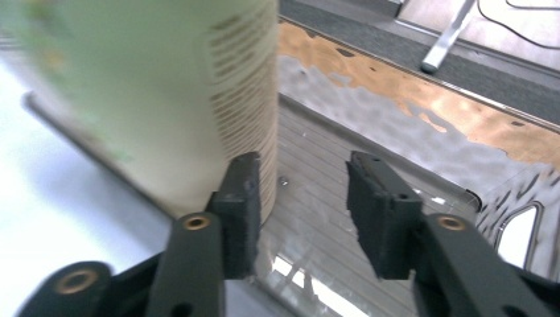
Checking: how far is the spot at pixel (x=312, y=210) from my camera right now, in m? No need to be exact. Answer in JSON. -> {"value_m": 0.20}
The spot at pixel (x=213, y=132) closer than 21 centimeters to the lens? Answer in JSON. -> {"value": true}
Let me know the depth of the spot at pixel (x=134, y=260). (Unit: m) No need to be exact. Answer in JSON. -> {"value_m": 0.19}
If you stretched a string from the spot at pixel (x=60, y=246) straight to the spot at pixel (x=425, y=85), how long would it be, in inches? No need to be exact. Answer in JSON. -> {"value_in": 10}
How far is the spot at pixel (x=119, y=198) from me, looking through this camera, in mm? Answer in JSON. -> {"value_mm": 209}
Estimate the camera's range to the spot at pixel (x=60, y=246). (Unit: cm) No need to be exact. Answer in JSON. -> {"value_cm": 19}
